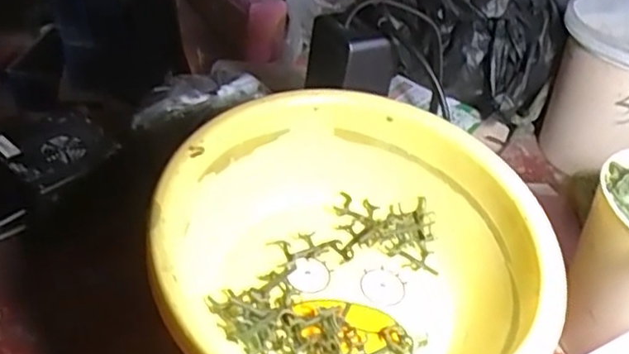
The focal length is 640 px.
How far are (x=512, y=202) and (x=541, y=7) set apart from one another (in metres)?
0.242

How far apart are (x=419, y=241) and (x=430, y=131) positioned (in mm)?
77

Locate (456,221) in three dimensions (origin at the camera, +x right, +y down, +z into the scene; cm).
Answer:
(9.9, 3.1, 45.3)

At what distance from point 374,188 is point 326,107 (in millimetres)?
72

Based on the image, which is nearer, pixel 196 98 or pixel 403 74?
pixel 196 98

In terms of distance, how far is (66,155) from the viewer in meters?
0.456

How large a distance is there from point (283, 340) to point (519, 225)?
6.24 inches

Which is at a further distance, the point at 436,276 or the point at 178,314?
the point at 436,276

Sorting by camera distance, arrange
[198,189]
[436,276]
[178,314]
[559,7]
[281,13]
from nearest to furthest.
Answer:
[178,314]
[198,189]
[436,276]
[559,7]
[281,13]

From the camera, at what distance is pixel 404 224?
456mm

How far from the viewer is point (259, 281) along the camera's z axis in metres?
0.419

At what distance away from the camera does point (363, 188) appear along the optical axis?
1.547 ft

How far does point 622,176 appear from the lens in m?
0.393

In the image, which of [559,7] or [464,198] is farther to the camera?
[559,7]

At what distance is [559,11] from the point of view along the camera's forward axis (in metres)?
0.553

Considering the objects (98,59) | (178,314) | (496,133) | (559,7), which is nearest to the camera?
(178,314)

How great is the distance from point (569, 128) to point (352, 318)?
0.294 metres

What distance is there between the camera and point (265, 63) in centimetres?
69.2

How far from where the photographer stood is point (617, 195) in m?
0.382

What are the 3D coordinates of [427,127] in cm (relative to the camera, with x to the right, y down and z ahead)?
(7.7, -3.4, 43.8)

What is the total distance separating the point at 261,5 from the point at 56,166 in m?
0.318

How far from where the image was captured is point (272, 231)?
43.9cm

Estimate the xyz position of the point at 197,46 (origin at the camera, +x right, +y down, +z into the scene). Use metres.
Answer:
(-0.134, -0.149, 0.729)
